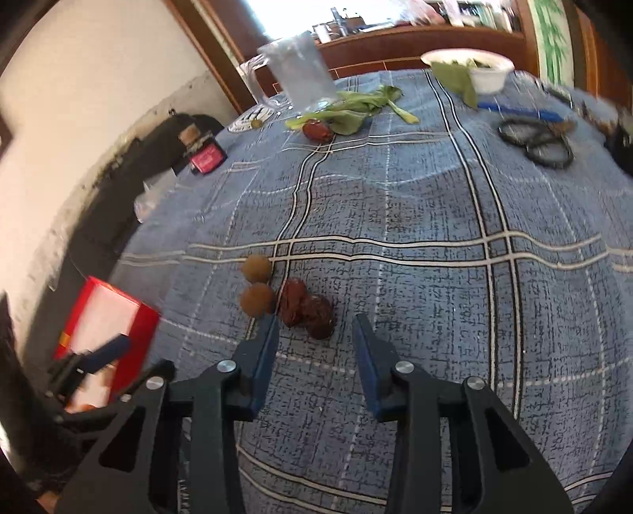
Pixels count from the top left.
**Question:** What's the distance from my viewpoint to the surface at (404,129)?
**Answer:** The depth is 228 millimeters.

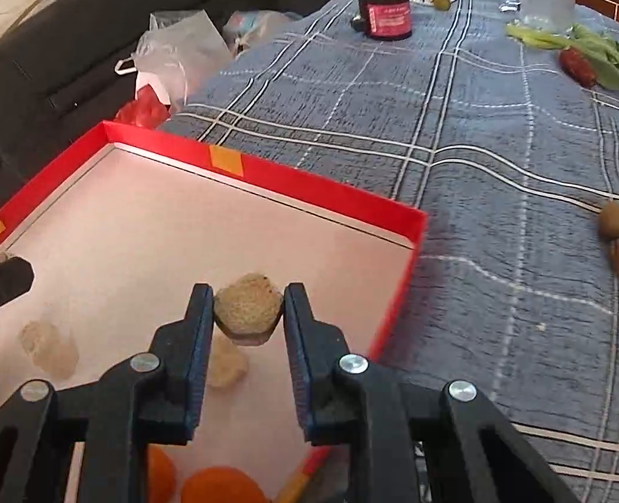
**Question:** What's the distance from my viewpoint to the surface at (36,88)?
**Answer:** The depth is 665 millimeters.

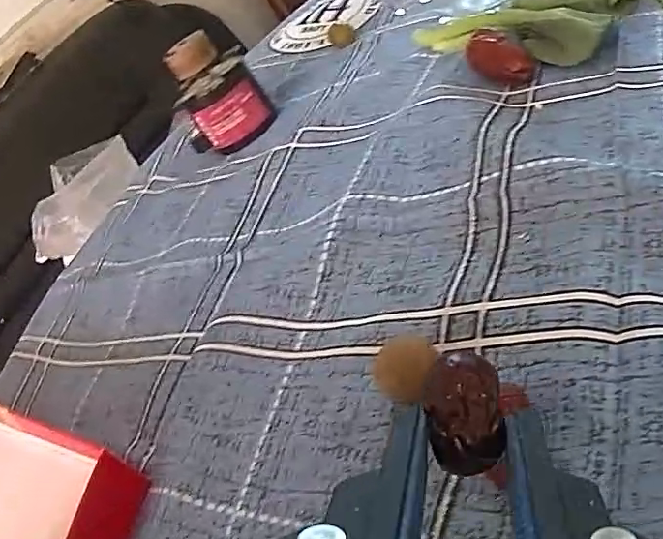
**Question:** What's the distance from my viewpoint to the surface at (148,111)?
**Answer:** The depth is 1193 millimeters.

